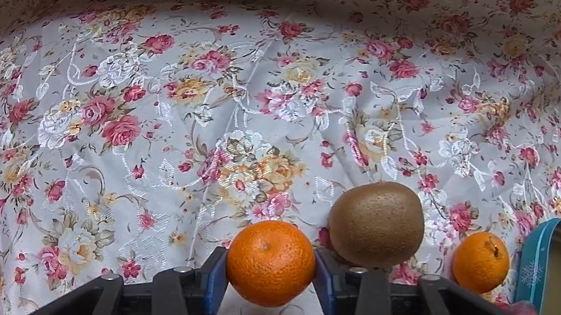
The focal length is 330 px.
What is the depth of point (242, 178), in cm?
21.6
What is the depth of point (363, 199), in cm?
17.9
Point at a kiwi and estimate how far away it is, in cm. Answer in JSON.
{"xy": [375, 220], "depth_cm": 17.3}
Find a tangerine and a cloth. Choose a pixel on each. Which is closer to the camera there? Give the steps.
Tangerine: at (269, 257), depth ≈ 13.0 cm
Cloth: at (143, 75), depth ≈ 23.9 cm
Depths: 13.0 < 23.9
Answer: tangerine
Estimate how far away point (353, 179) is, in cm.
22.1
